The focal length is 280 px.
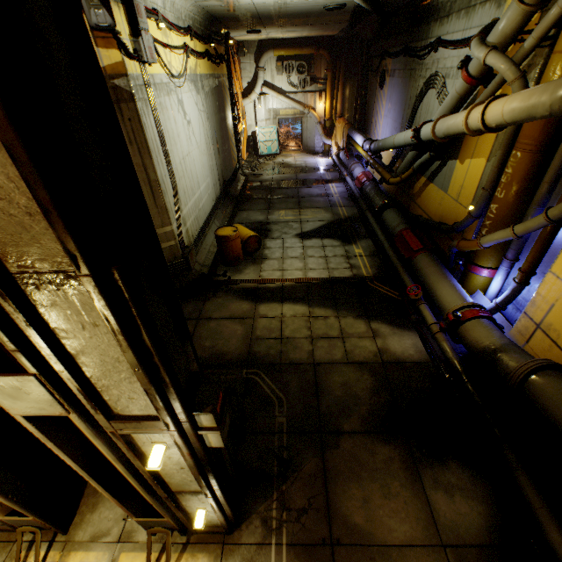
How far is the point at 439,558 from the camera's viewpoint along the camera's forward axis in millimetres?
3713

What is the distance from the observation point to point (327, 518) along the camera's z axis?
4.09 meters

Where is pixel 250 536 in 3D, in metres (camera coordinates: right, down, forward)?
(-0.43, 3.61, 3.96)

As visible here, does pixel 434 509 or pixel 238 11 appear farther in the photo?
pixel 238 11

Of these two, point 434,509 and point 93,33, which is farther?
point 93,33

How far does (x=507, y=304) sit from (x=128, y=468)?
25.8 feet

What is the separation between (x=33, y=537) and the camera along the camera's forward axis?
4055 millimetres

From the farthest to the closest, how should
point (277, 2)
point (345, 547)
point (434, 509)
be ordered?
point (277, 2), point (434, 509), point (345, 547)

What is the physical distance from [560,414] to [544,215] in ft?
10.8

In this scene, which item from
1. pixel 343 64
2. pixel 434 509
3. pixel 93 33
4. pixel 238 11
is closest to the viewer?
pixel 434 509

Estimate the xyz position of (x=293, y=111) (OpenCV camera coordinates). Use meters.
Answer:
(0.97, -12.92, 21.48)

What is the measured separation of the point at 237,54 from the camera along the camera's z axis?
1825cm

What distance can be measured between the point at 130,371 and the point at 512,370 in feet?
19.1

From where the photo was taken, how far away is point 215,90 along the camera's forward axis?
41.3 ft

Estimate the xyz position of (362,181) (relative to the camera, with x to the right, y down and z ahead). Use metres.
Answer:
(4.12, -5.05, 14.25)

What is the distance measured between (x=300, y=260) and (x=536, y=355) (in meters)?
6.45

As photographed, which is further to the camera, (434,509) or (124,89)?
(124,89)

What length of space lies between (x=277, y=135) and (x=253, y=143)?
6.84ft

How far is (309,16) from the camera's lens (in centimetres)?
1190

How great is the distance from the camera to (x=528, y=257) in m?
5.92

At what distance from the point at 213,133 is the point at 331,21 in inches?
321

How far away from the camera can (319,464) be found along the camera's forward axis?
4.65 m

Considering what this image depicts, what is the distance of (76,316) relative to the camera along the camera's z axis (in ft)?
5.17
